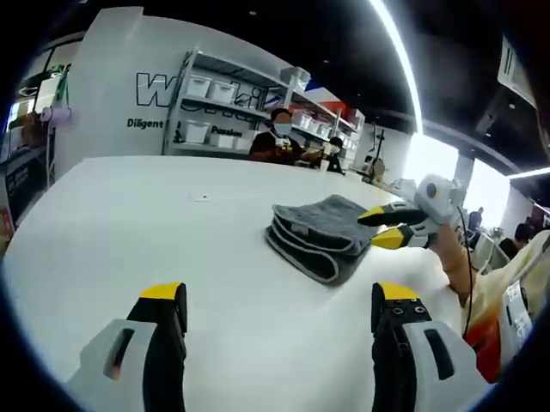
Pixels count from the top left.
**Question:** Calculate the distance from the spot at pixel (x=138, y=140) to the spot at pixel (x=265, y=331). Give it in m. Leave out the unit.
**Answer:** 2.61

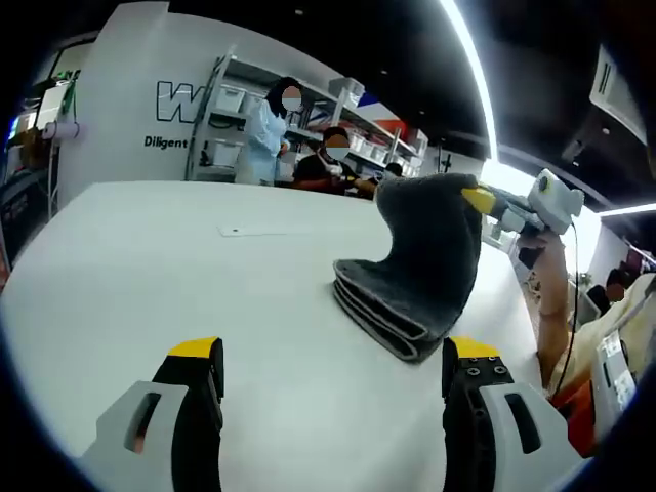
**Question:** Calculate the distance from the spot at pixel (x=286, y=411) to the spot at pixel (x=226, y=417). Give it in m. Leave out the unit.
**Answer:** 0.04

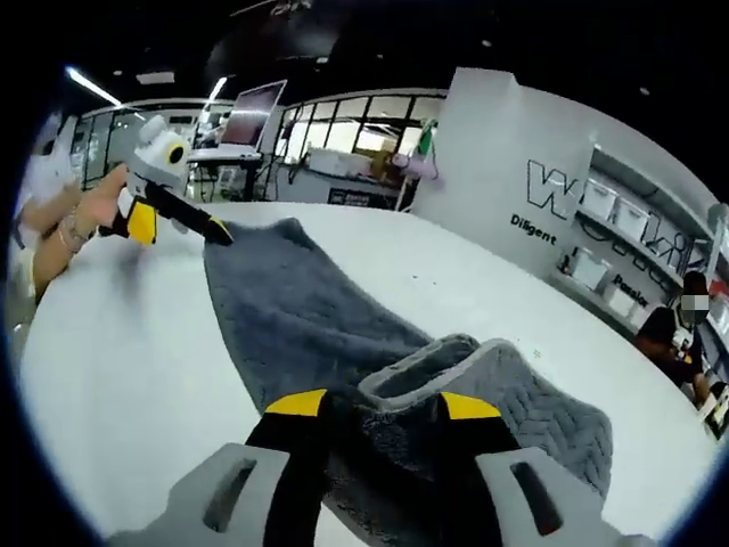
**Question:** Calculate the distance from the spot at pixel (x=281, y=173) to the spot at pixel (x=480, y=223). Give it in m. Leave out the unit.
**Answer:** 2.36

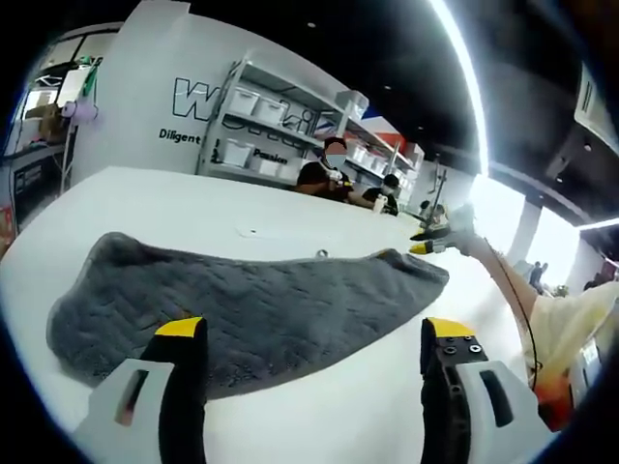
**Question:** Calculate the distance from the spot at pixel (x=464, y=248) to the spot at pixel (x=364, y=353). Give it in m. Leave out the unit.
**Answer:** 0.42

